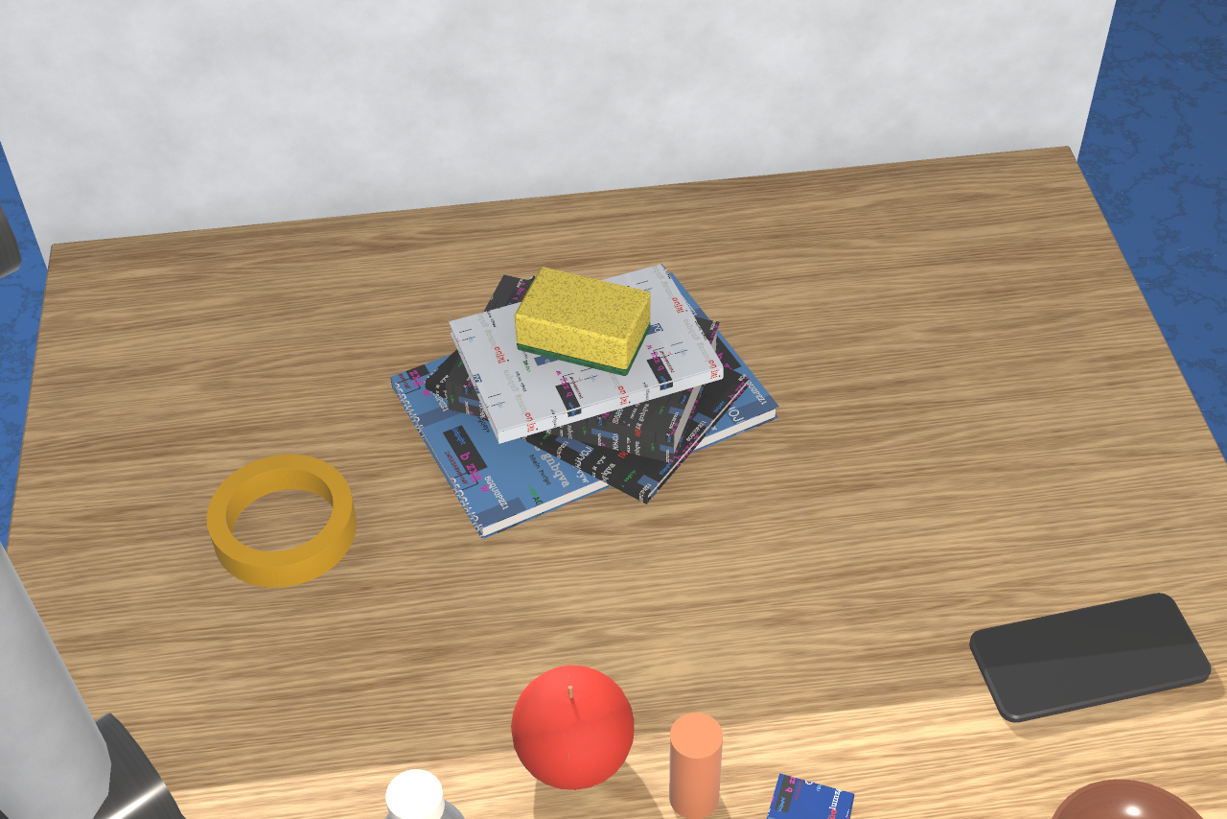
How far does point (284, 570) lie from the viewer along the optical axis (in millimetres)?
1150

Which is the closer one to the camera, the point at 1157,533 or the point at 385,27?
the point at 1157,533

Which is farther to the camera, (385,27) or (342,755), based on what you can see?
(385,27)

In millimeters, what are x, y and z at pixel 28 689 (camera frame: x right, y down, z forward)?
(-296, 141, 839)

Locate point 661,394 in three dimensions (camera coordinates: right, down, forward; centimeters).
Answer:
(3.5, -1.1, 120.6)

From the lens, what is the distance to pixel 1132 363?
50.97 inches

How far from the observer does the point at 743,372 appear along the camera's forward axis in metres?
1.277

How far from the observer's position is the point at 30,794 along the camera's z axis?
0.873m

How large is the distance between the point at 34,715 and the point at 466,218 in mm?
681

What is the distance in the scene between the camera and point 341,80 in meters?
1.326

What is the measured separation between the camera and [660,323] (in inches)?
48.82

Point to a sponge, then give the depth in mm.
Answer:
[583, 320], 1191 mm

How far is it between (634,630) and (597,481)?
12.7 cm

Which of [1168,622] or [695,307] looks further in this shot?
[695,307]

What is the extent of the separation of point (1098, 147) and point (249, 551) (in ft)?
6.973

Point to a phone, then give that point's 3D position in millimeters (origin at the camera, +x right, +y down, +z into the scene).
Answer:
(1088, 657), at (316, 165, 1103)

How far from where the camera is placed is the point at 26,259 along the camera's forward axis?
274.0 centimetres

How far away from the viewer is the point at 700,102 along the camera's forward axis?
1388 millimetres

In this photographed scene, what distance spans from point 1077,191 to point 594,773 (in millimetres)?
718
